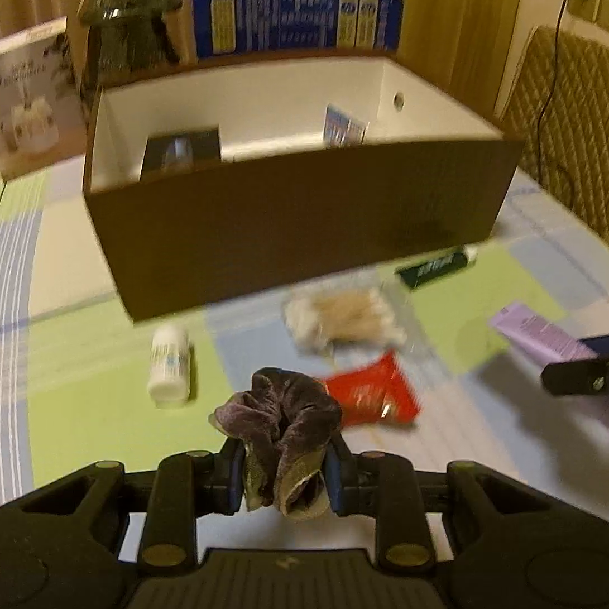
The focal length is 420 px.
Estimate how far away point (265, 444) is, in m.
0.13
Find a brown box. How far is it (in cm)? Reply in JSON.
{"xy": [296, 210], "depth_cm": 27.3}
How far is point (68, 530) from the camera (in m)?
0.06
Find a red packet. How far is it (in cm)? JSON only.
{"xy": [371, 394], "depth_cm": 23.8}
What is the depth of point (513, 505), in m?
0.08
